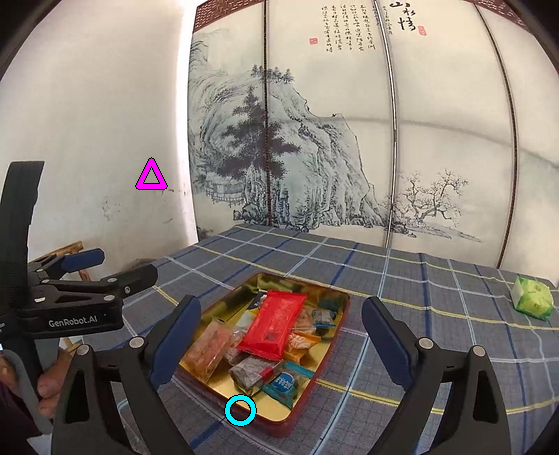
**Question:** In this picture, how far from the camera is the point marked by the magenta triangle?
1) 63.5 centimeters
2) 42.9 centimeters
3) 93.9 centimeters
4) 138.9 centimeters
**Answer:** 3) 93.9 centimeters

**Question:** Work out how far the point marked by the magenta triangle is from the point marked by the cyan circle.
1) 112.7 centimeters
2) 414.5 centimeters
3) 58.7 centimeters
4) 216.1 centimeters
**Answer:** 1) 112.7 centimeters

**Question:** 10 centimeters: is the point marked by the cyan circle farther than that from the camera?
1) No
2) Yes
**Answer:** 2) Yes

